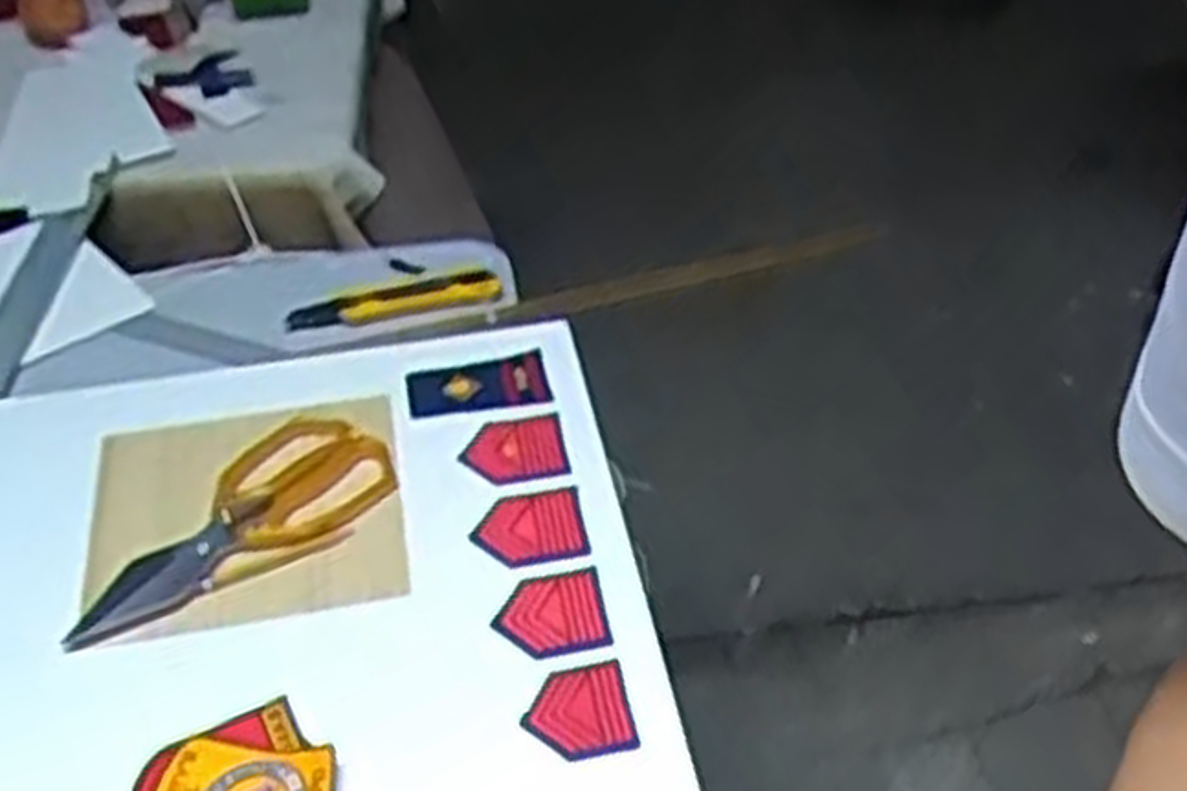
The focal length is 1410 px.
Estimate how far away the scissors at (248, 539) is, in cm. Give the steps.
Opposite edges: (62, 648), (386, 442)
Real size across the view: about 24.5 cm
Apparent size = sqrt((386 - 62)^2 + (648 - 442)^2) = 384 px
Distance from the camera = focal length * real size / apparent size = 1410 * 24.5 / 384 = 90.0 cm
